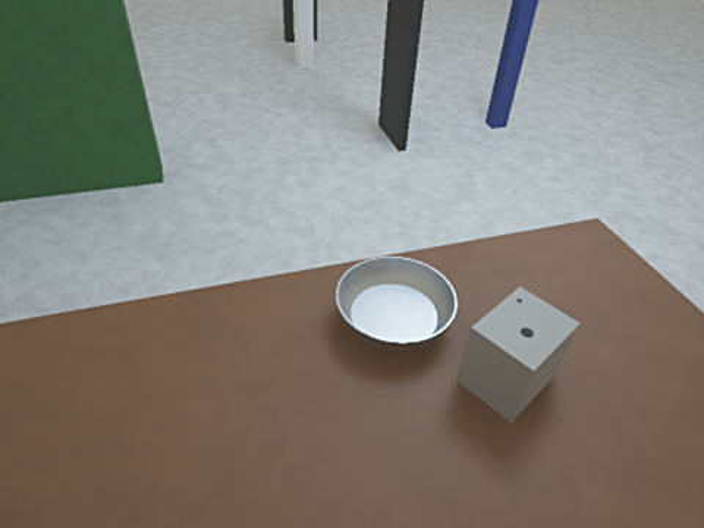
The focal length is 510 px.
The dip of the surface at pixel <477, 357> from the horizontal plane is 90°.
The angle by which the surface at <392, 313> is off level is 0°.
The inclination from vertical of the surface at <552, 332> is 90°.
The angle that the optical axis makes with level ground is 41°.
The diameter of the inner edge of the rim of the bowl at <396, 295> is 4.6 in.
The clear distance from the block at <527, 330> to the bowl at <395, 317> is 1.3 in.
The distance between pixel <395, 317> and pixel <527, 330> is 5.4 in.
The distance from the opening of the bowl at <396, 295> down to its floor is 1.0 in.
